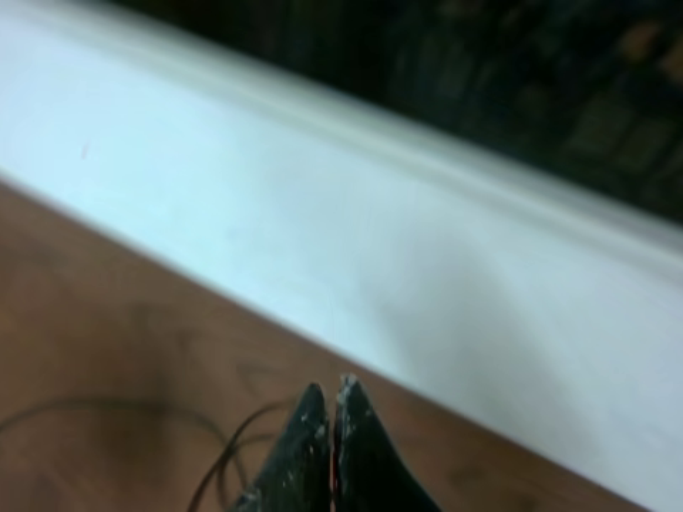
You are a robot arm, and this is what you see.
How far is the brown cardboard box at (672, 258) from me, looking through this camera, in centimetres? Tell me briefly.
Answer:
I don't see any brown cardboard box in this image.
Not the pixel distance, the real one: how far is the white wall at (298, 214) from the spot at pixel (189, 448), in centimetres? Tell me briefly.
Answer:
From the white wall at (298, 214) to the spot at pixel (189, 448) it is 33.5 centimetres.
